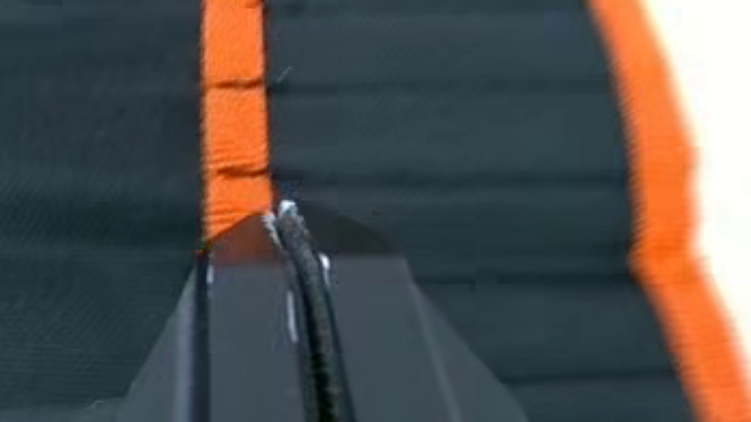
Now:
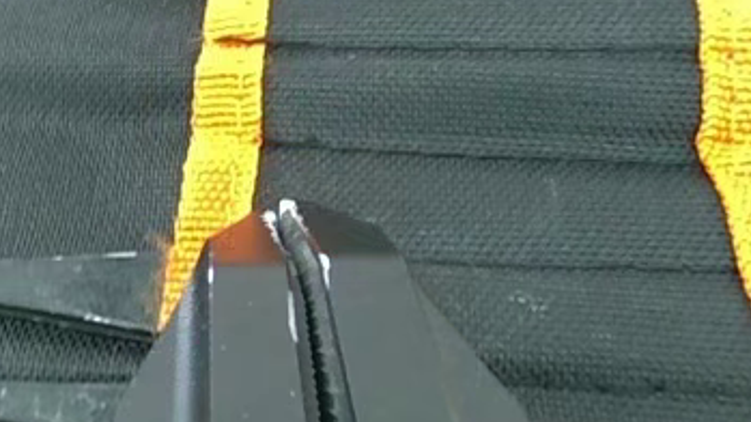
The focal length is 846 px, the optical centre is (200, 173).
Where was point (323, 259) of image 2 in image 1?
on the gripper
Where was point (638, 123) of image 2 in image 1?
[589, 237]
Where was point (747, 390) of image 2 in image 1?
out of view
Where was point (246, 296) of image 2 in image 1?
on the gripper
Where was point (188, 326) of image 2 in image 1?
on the gripper
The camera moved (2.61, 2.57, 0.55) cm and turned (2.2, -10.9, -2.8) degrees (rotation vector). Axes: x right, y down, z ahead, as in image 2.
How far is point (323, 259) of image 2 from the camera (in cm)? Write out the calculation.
In image 1: it moves with the camera, so can't triangulate
Depth by eye ~ 8.1 cm
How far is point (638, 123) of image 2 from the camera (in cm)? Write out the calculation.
In image 1: (589, 237)
Lens distortion: small
With the camera's turn undone = (589, 237) rotated by (-2.2, 10.9, 2.8) degrees = (803, 305)
Disparity in y = 305 - 123 = 182 px
Pixels from centre = 305 - 173 = 132 px
Depth = (focal length * move down - pixels from centre * move ahead) / disparity = (846 * 2.57 - 132 * 0.55) / 182 = (2174.22 - 72.6) / 182 = 2101.62 / 182 = 11.5 cm
